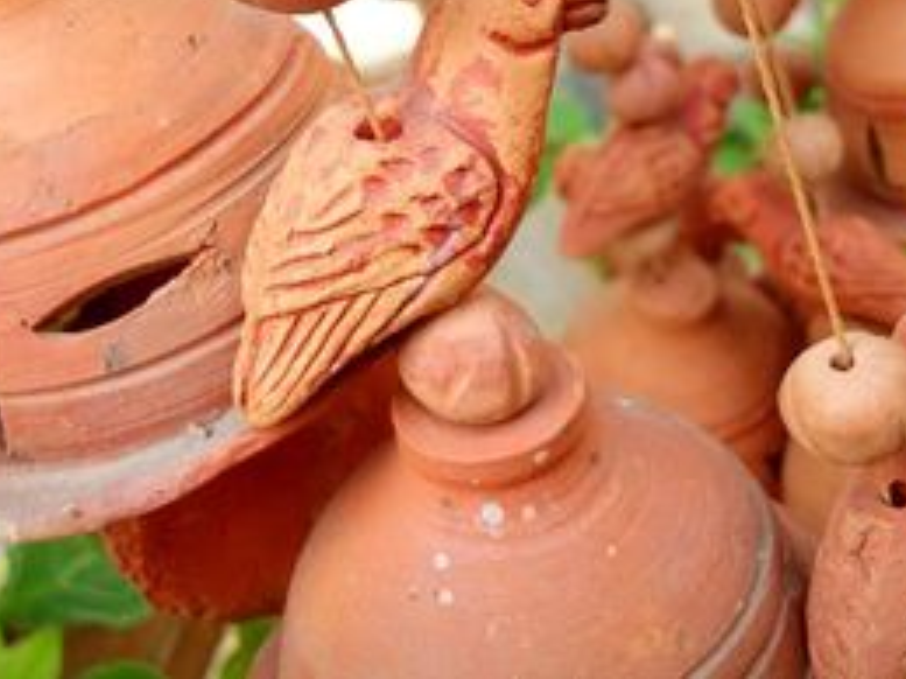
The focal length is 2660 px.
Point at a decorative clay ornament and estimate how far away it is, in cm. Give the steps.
Pixel: (536, 530)
Edge pixels: (327, 509), (788, 558)
Size in pixels = √((788 − 327)² + (558 − 509)²) = 464 px
Actual size ≈ 7.0 cm
Depth = focal length × actual size ÷ size in pixels = 2660 × 7.0 ÷ 464 = 40.1 cm
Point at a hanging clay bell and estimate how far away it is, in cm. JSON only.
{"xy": [82, 243], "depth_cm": 41.5}
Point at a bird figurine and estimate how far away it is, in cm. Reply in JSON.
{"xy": [407, 180], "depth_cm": 38.5}
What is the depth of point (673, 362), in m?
0.563
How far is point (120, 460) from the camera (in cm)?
41.9
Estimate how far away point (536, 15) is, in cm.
38.6
